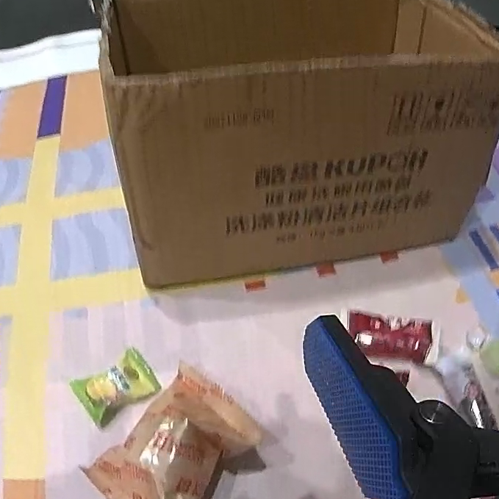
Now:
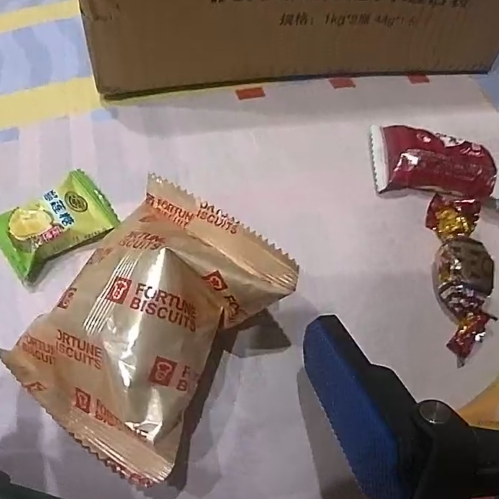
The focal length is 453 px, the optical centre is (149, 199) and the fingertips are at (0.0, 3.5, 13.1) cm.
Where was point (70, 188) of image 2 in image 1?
[127, 363]
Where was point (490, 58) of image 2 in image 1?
[456, 226]
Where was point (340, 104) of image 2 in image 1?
[321, 291]
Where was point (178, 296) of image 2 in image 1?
[194, 445]
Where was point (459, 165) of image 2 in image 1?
[400, 343]
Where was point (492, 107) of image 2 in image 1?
[449, 274]
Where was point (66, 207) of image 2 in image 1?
[125, 378]
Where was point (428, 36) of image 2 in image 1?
[395, 230]
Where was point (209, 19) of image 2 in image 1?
[225, 243]
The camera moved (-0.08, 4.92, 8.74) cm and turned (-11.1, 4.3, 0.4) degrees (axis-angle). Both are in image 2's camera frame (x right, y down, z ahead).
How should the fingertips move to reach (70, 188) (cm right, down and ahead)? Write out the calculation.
In image 1: (127, 363)
Lens distortion: too large to triangulate
Estimated depth: about 17.2 cm
Right of the camera = (x - centre x) * depth / focal length = (70 - 149) * 17.2 / 453 = -3.0 cm
Down from the camera = (y - centre y) * depth / focal length = (188 - 199) * 17.2 / 453 = -0.4 cm
From the fingertips = (right, down, depth) - fingertips = (-3.0, -0.4, 17.2) - (0.0, 3.5, 13.1) = (-3.0, -3.9, 4.1) cm
If I closed now, would that point be between the fingertips? no
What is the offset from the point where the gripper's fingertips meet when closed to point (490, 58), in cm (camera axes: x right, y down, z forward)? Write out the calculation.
In image 1: (456, 226)
Lens distortion: too large to triangulate
Estimated depth: about 19.8 cm
Right of the camera: about 19.8 cm
Down from the camera: about -8.2 cm
From the fingertips = (right, down, depth) - fingertips = (19.8, -8.2, 19.8) - (0.0, 3.5, 13.1) = (19.8, -11.7, 6.7) cm
If I closed now, would that point be between the fingertips? no
